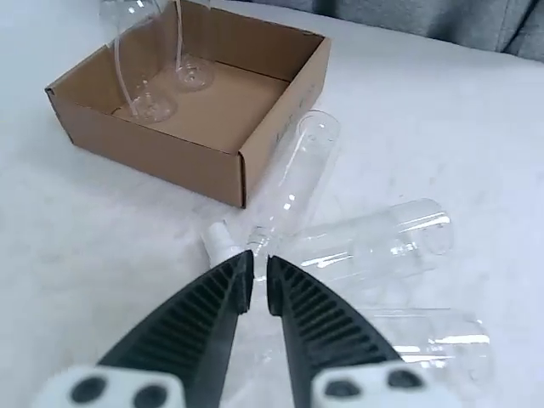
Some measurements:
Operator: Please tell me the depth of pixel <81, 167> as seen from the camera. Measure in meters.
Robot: 0.288 m
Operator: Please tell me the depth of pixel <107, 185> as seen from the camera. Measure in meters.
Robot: 0.278 m
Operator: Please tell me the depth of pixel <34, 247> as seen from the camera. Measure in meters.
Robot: 0.243 m
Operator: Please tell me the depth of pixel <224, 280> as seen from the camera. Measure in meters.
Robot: 0.120 m
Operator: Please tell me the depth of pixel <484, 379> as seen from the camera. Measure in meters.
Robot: 0.203 m
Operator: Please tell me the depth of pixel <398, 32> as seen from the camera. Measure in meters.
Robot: 0.415 m
